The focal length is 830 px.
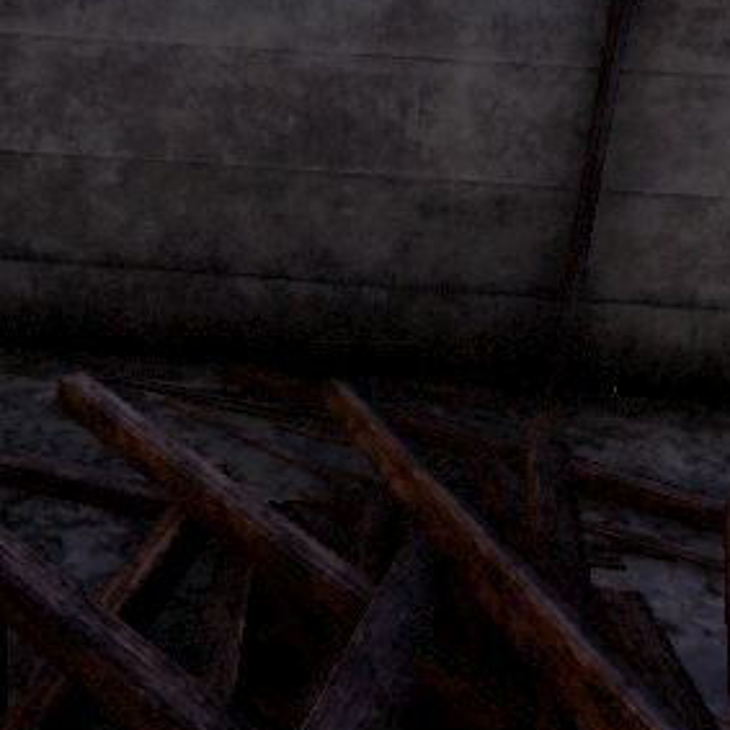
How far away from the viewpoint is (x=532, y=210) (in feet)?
33.0

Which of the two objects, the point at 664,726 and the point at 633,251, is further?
the point at 633,251

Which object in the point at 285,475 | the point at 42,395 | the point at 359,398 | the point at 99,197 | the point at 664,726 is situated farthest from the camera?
the point at 99,197

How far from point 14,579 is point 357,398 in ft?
11.3

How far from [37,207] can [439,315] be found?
5076mm

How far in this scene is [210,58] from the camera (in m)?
8.95

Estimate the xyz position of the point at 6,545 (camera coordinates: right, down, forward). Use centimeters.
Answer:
(-178, 89, 393)

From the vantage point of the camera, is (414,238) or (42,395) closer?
(42,395)

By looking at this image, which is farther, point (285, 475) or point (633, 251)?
point (633, 251)

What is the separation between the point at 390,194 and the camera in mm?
9790

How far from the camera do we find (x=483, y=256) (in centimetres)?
1020

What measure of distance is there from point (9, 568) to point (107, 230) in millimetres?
6445

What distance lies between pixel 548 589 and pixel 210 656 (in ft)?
5.32

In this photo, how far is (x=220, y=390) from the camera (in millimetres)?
9548

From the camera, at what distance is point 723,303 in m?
10.8

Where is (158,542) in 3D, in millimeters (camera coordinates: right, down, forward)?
(-1251, 1043, 4893)

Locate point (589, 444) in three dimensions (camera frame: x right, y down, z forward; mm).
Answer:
(2258, 783, 9539)

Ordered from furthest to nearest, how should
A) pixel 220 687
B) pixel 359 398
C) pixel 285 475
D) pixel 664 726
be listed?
1. pixel 285 475
2. pixel 359 398
3. pixel 220 687
4. pixel 664 726

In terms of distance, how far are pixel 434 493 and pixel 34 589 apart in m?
2.26

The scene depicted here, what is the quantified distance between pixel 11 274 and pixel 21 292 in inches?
10.2

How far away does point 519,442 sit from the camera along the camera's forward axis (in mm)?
8797

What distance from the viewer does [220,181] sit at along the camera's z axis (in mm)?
9479

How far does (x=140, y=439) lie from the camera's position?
17.4ft
